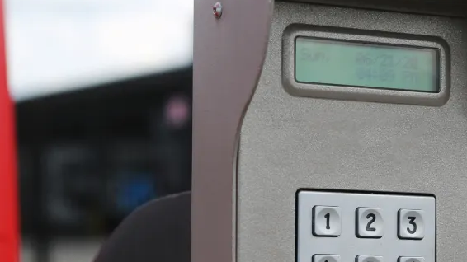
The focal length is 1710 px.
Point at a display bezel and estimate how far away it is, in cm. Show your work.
Location: (364, 89)
Edge pixels: (283, 58), (448, 74)
Span in the image = sqrt((448 - 283)^2 + (74 - 58)^2) = 166 px
Actual span: about 7.9 cm
Distance from the camera = focal length * actual span / span in the image = 1710 * 7.9 / 166 = 81.4 cm
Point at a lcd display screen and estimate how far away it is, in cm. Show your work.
Location: (366, 65)
Edge pixels: (295, 58), (437, 72)
Span in the image = sqrt((437 - 295)^2 + (72 - 58)^2) = 143 px
Actual span: about 6.8 cm
Distance from the camera = focal length * actual span / span in the image = 1710 * 6.8 / 143 = 81.3 cm
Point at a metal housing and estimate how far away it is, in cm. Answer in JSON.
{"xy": [334, 155], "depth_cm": 80.1}
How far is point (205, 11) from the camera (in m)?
0.81
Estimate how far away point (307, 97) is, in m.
0.80
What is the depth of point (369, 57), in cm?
81.6
